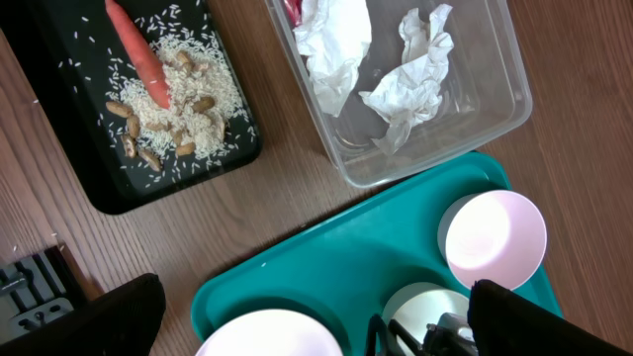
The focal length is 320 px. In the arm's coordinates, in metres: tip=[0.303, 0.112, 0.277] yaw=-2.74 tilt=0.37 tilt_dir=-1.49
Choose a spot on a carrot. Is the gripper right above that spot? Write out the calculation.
Carrot: pixel (143, 58)
Going straight down, the gripper lands at: (288, 181)
Error right in the image ≈ -0.146 m
Error up in the image ≈ 0.128 m
Image right, in the arm's axes = (cos(yaw), sin(yaw)) = (cos(-2.74), sin(-2.74)) = (-0.920, -0.391)
Image up, in the arm's axes = (-sin(yaw), cos(yaw)) = (0.391, -0.920)
Move = error right × image right + error up × image up = -0.146 × (-0.920, -0.391) + 0.128 × (0.391, -0.920) = (0.184, -0.061) m
New position = tip + move = (0.303, 0.112) + (0.184, -0.061) = (0.487, 0.051) m
Length of the move = √(0.184² + (-0.061)²) = 0.194 m
Lined up (within 0.02 m)? 0.194 ≥ 0.02, so no
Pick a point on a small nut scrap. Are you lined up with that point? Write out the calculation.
Small nut scrap: pixel (120, 109)
Going straight down, the gripper lands at: (288, 181)
Error right in the image ≈ -0.181 m
Error up in the image ≈ 0.080 m
Image right, in the arm's axes = (cos(yaw), sin(yaw)) = (cos(-2.74), sin(-2.74)) = (-0.920, -0.391)
Image up, in the arm's axes = (-sin(yaw), cos(yaw)) = (0.391, -0.920)
Move = error right × image right + error up × image up = -0.181 × (-0.920, -0.391) + 0.080 × (0.391, -0.920) = (0.198, -0.003) m
New position = tip + move = (0.303, 0.112) + (0.198, -0.003) = (0.501, 0.109) m
Length of the move = √(0.198² + (-0.003)²) = 0.198 m
Lined up (within 0.02 m)? 0.198 ≥ 0.02, so no
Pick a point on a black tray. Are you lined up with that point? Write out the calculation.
Black tray: pixel (41, 23)
Going straight down, the gripper lands at: (288, 181)
Error right in the image ≈ -0.255 m
Error up in the image ≈ 0.167 m
Image right, in the arm's axes = (cos(yaw), sin(yaw)) = (cos(-2.74), sin(-2.74)) = (-0.920, -0.391)
Image up, in the arm's axes = (-sin(yaw), cos(yaw)) = (0.391, -0.920)
Move = error right × image right + error up × image up = -0.255 × (-0.920, -0.391) + 0.167 × (0.391, -0.920) = (0.300, -0.054) m
New position = tip + move = (0.303, 0.112) + (0.300, -0.054) = (0.603, 0.058) m
Length of the move = √(0.300² + (-0.054)²) = 0.305 m
Lined up (within 0.02 m)? 0.305 ≥ 0.02, so no
